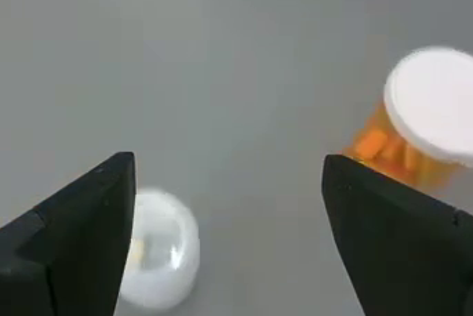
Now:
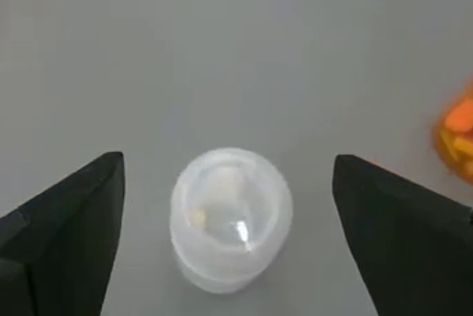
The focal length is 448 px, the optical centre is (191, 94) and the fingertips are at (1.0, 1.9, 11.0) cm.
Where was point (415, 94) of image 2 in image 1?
[333, 124]
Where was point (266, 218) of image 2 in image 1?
[180, 244]
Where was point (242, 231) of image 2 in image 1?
[173, 254]
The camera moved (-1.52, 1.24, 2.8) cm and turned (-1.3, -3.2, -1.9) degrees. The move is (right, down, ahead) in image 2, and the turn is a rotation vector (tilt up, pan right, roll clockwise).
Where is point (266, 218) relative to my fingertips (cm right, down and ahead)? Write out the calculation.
Match in image 1: (180, 244)
Lens distortion: small
Corrected for the turn = (180, 244) rotated by (1.3, 3.2, 1.9) degrees = (200, 233)
Parallax in x = 200 − 266 = -66 px
Pixels from centre = 200 − 191 = 9 px
Depth = (focal length × move right − pixels from centre × move ahead) ÷ parallax = (448 × (-1.52) − 9 × 2.8) ÷ (-66) = (-680.96 − 25.2) ÷ (-66) = -706.16 ÷ (-66) = 10.7 cm
Right of the camera = (x − centre x) × depth ÷ focal length = (266 − 191) × 10.7 ÷ 448 = 1.8 cm
Down from the camera = (y − centre y) × depth ÷ focal length = (218 − 94) × 10.7 ÷ 448 = 3.0 cm
From the fingertips = (right, down, depth) − fingertips = (1.8, 3.0, 10.7) − (1.0, 1.9, 11.0) = (0.8, 1.1, -0.3) cm
Between the fingers? yes
